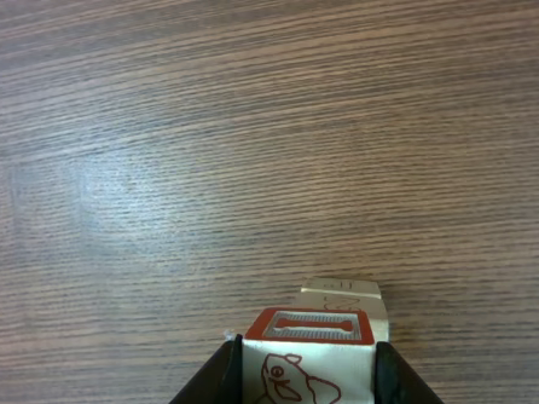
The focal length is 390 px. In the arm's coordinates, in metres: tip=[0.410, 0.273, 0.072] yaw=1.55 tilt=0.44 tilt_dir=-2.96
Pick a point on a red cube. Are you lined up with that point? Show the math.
Red cube: at (314, 324)
Going straight down, the gripper lands at: (307, 360)
Gap right in the picture ≈ 0.001 m
Gap up in the picture ≈ 0.008 m
Picture right, in the arm's axes = (cos(yaw), sin(yaw)) = (cos(1.55), sin(1.55)) = (0.021, 1.000)
Picture up, in the arm's axes = (-sin(yaw), cos(yaw)) = (-1.000, 0.021)
Move = gap right × picture right + gap up × picture up = 0.001 × (0.021, 1.000) + 0.008 × (-1.000, 0.021) = (-0.008, 0.001) m
Target = tip + move = (0.410, 0.273) + (-0.008, 0.001) = (0.402, 0.274) m
Distance to move = √((-0.008)² + 0.001²) = 0.008 m
Lined up (within 0.02 m)? 0.008 < 0.02, so yes
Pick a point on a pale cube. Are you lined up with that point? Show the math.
Pale cube: at (346, 289)
Going straight down, the gripper lands at: (307, 360)
Gap right in the picture ≈ 0.009 m
Gap up in the picture ≈ 0.006 m
Picture right, in the arm's axes = (cos(yaw), sin(yaw)) = (cos(1.55), sin(1.55)) = (0.021, 1.000)
Picture up, in the arm's axes = (-sin(yaw), cos(yaw)) = (-1.000, 0.021)
Move = gap right × picture right + gap up × picture up = 0.009 × (0.021, 1.000) + 0.006 × (-1.000, 0.021) = (-0.006, 0.009) m
Target = tip + move = (0.410, 0.273) + (-0.006, 0.009) = (0.404, 0.282) m
Distance to move = √((-0.006)² + 0.009²) = 0.011 m
Lined up (within 0.02 m)? 0.011 < 0.02, so yes
